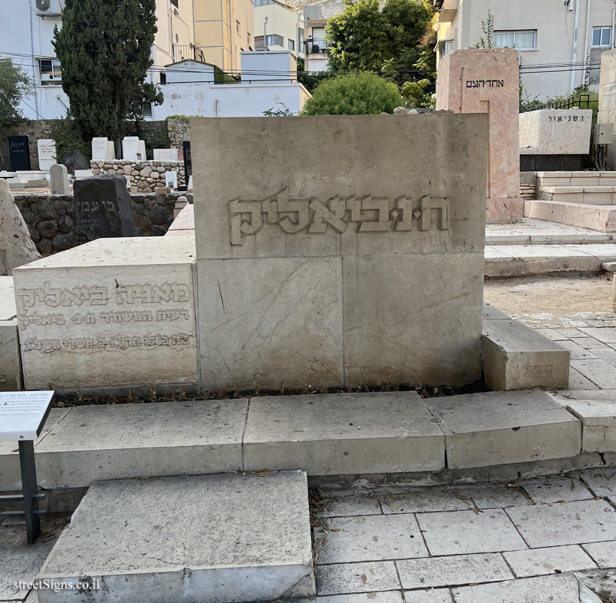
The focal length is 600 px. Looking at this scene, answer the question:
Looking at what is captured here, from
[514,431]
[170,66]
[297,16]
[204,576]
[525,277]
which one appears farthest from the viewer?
[297,16]

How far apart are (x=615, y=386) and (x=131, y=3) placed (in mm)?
29244

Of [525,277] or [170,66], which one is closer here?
[525,277]

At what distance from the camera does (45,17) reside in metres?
33.9

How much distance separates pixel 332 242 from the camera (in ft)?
11.3

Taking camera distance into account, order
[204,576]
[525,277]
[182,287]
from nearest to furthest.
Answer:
1. [204,576]
2. [182,287]
3. [525,277]

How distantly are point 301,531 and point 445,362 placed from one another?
1.62 metres

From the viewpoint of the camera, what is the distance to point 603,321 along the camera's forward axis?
5.17 m

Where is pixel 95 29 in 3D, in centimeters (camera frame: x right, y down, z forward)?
(-950, -1212, 2681)

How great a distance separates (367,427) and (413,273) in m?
1.00

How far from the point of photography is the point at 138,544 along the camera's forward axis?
2.31 m

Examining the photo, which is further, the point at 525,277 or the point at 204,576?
the point at 525,277

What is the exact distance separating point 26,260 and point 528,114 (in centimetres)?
1353

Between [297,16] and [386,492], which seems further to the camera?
[297,16]

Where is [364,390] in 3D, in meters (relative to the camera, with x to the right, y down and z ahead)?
(0.34, 0.53, 3.60)

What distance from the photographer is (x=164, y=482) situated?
2.77m

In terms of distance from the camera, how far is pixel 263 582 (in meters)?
2.17

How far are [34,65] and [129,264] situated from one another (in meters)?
36.9

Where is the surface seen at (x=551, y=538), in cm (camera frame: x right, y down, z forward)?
(101, 98, 249)

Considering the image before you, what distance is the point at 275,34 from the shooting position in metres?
56.6

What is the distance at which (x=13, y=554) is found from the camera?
2.46 metres

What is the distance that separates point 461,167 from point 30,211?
12.7 metres

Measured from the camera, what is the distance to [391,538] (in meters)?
2.54
